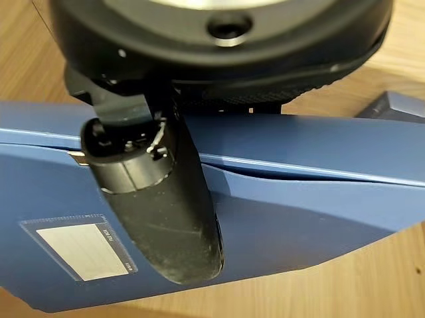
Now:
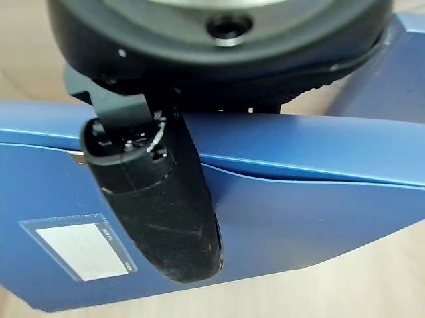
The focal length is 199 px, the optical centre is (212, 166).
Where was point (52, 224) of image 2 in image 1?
moved
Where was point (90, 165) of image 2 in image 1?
on the gripper
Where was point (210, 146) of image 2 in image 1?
moved
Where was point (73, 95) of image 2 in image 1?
on the gripper
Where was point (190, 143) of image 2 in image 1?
on the gripper
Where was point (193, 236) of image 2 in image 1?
on the gripper
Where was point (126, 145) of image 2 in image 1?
on the gripper
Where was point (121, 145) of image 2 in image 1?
on the gripper
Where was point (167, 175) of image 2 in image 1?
on the gripper
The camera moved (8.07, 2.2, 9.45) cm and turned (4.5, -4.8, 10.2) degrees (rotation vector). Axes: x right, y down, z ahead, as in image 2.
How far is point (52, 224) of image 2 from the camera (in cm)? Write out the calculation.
Same point in image 1: it moved, so can't triangulate
Depth ≈ 11.1 cm
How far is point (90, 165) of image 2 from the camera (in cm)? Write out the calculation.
Same point in image 1: it moves with the camera, so can't triangulate
Depth ≈ 5.2 cm
